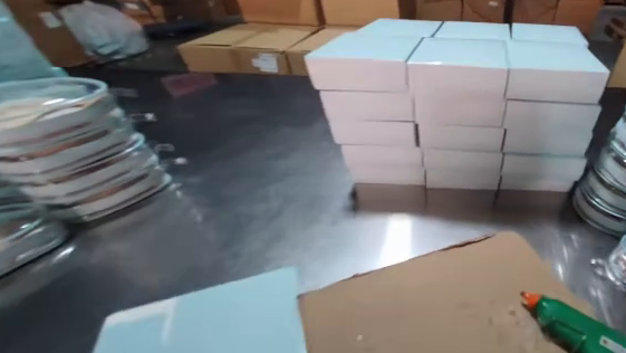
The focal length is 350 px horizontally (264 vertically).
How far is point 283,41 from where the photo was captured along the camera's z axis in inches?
81.68

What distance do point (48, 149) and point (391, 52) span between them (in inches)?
20.85

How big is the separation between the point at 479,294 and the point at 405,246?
6.44 inches

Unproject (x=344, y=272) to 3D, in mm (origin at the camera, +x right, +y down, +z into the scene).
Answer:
(48, 182, 568)

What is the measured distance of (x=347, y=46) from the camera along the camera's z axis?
54.0cm

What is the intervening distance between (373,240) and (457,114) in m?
0.311

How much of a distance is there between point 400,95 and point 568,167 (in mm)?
329

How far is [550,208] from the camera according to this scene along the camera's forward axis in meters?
0.600

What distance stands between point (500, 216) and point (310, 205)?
14.35 inches

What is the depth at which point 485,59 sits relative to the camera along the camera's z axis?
0.428 meters

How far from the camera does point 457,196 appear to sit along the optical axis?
26.42 inches

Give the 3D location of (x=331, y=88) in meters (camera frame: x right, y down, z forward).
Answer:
(0.021, -0.169, 0.536)

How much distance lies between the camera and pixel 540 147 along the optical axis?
0.489m

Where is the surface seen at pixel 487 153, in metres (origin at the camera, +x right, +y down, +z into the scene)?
(0.277, -0.042, 0.544)

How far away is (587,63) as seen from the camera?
0.383 meters

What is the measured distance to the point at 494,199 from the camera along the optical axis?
65.0cm

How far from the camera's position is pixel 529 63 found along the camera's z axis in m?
0.399
